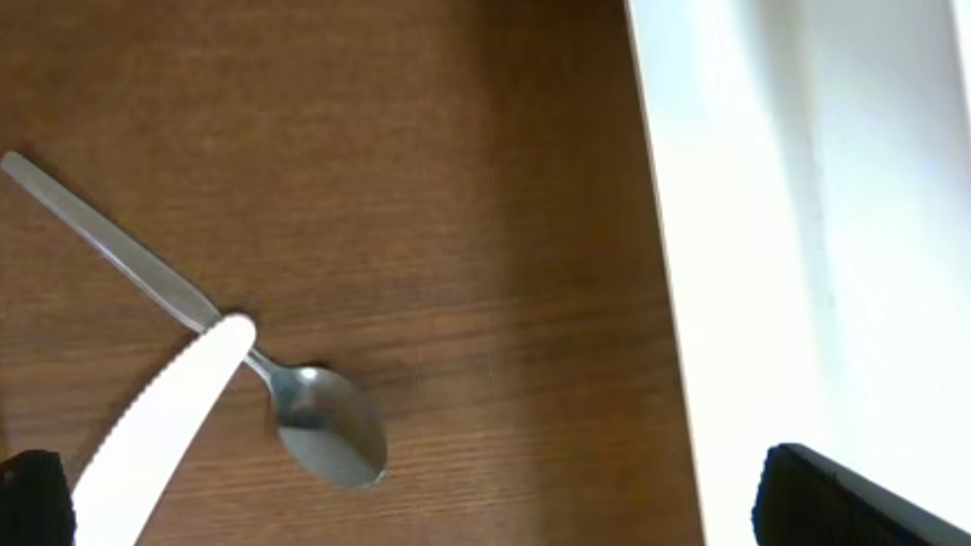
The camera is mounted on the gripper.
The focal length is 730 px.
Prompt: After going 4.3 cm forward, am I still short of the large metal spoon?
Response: yes

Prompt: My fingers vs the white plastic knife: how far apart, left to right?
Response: Just about 8.4 cm to the left.

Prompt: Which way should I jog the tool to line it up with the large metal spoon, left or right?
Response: Should be left.

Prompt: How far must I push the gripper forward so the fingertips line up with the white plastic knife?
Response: About 8.5 cm, forward only.

